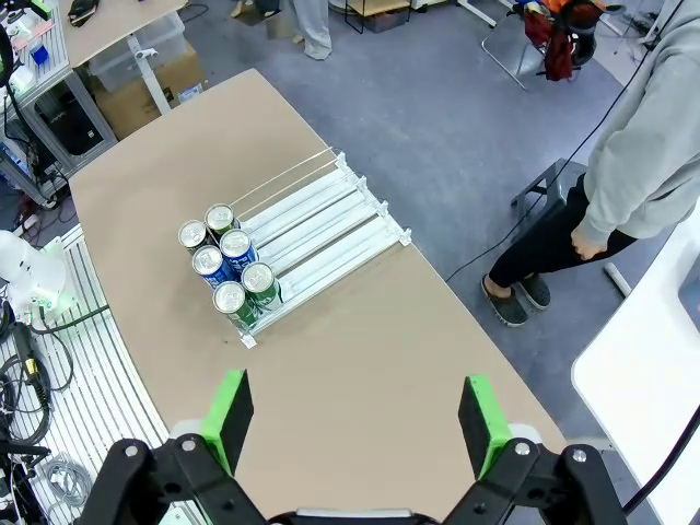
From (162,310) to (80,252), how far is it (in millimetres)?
426

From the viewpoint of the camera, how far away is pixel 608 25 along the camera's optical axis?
2643mm

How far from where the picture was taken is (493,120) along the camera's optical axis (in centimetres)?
204.8

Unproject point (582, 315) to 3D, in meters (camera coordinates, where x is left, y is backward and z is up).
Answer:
(-1.140, -1.680, -0.212)

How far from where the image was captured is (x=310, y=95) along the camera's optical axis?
2.05m

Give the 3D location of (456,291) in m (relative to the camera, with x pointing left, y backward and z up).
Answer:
(-0.476, -1.695, -0.085)

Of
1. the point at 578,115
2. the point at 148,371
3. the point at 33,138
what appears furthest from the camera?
the point at 578,115

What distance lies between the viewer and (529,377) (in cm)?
157.3

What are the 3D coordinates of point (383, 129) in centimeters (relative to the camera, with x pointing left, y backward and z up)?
(-18.2, -198.5, 75.5)

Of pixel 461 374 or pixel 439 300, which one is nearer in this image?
pixel 461 374

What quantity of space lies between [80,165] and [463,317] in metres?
2.00

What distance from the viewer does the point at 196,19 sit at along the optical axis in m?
2.37

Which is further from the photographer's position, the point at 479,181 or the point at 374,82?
the point at 374,82

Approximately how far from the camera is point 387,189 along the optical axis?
6.098 feet

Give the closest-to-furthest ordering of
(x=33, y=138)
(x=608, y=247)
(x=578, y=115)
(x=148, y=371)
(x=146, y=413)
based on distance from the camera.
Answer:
(x=148, y=371)
(x=146, y=413)
(x=608, y=247)
(x=33, y=138)
(x=578, y=115)

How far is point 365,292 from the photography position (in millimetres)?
742

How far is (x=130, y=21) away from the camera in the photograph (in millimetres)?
1259

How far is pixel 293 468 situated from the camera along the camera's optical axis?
0.63 m

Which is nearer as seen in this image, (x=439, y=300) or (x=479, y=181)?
(x=439, y=300)

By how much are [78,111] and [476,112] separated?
7.358 ft

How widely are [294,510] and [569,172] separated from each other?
158.4cm

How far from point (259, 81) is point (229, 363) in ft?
2.37

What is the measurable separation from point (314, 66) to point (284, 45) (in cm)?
30.5
